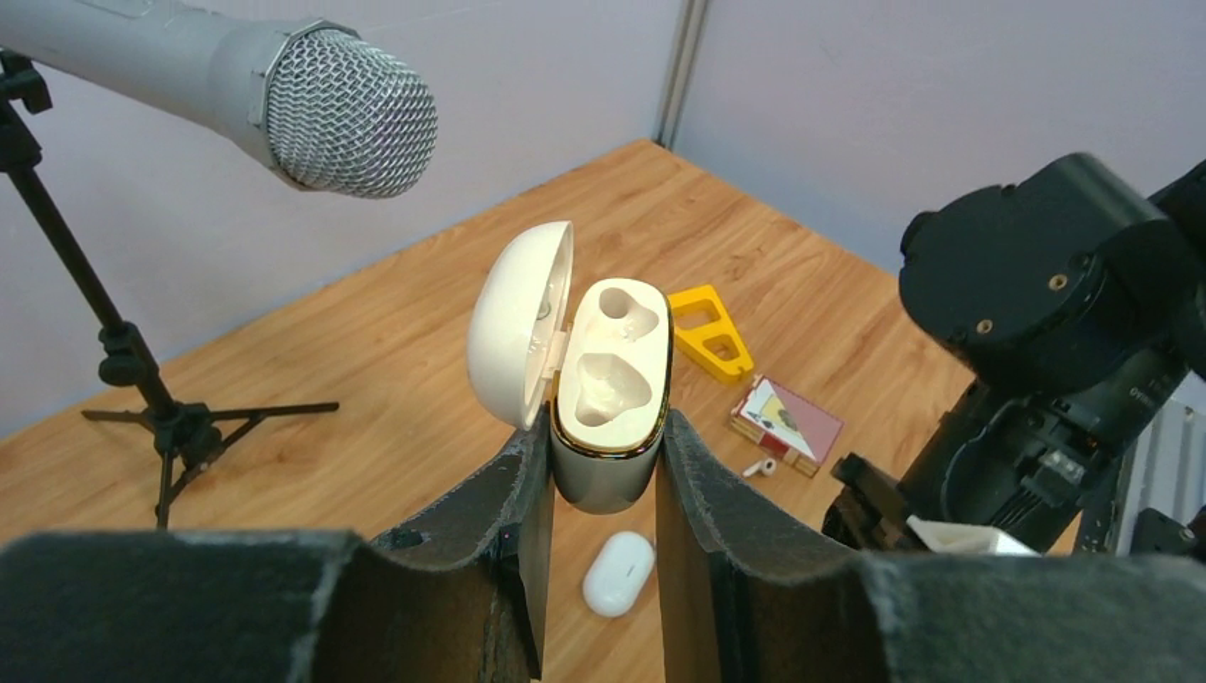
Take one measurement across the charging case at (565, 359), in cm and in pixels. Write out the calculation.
True size ≈ 4.2 cm
Endpoints: (480, 294), (661, 432)
Apparent size = √((661 - 480)² + (432 - 294)²) = 228 px
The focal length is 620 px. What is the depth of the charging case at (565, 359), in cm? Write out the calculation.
Depth = focal length · true size / apparent size = 620 · 4.2 / 228 = 11.4 cm
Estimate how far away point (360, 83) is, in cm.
16.6
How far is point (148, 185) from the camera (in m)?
0.452
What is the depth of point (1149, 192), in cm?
64.4
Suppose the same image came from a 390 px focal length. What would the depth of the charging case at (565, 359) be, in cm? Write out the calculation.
Depth = focal length · true size / apparent size = 390 · 4.2 / 228 = 7.2 cm
